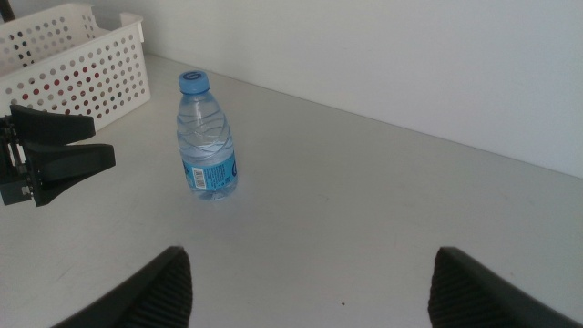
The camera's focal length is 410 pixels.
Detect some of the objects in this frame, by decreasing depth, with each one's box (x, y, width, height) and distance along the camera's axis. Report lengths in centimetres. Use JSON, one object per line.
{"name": "white plastic basket", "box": [0, 4, 150, 126], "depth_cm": 56.2}
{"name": "clear plastic water bottle", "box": [177, 71, 61, 129], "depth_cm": 48.9}

